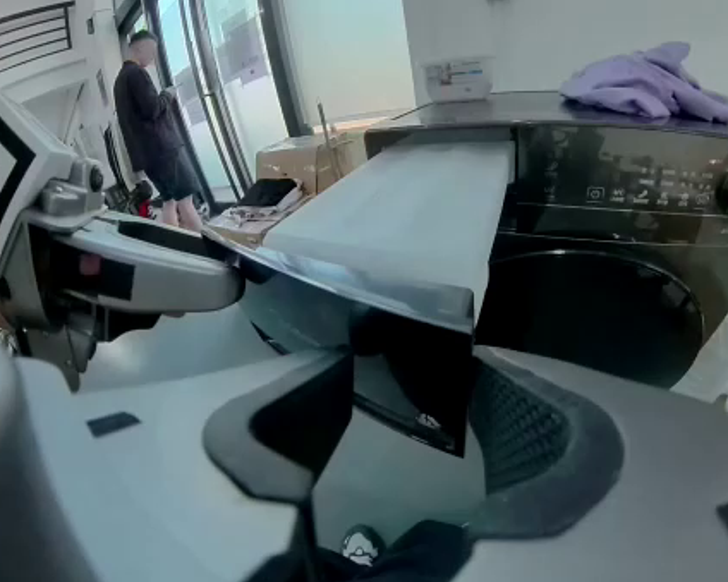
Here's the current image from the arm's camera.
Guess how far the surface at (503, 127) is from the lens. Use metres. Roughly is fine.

Maybe 0.20 m.

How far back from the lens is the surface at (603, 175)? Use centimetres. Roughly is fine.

Depth: 17 cm.

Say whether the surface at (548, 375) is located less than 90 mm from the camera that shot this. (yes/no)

Yes

